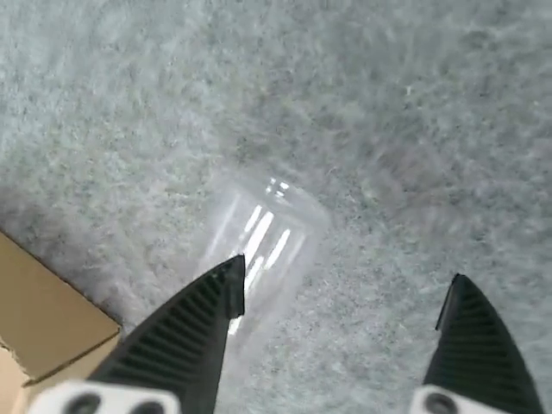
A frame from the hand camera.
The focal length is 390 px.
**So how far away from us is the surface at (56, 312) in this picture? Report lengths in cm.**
19.0

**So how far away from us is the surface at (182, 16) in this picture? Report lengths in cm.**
16.4

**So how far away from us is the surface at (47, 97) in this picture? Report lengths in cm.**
19.7

